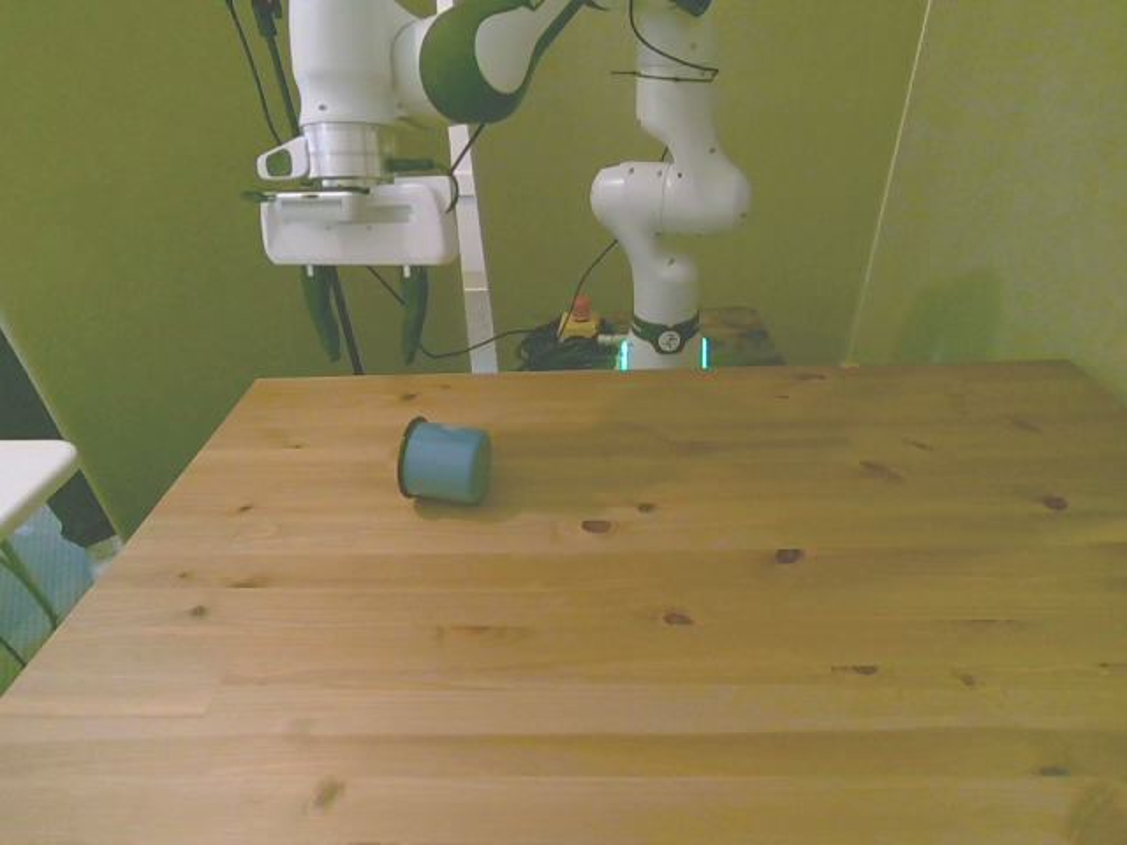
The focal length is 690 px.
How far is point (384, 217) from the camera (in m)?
0.651
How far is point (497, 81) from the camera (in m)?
0.603
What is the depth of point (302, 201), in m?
0.667
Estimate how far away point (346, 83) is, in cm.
60.4
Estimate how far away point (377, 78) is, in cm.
62.0
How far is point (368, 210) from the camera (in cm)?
65.3
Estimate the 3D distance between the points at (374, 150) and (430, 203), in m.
0.070
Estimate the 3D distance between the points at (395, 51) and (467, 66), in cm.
9.7
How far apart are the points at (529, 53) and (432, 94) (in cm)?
9.8
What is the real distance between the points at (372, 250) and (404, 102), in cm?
14.3
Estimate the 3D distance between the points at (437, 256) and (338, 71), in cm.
17.4
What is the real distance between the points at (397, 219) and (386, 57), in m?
0.145
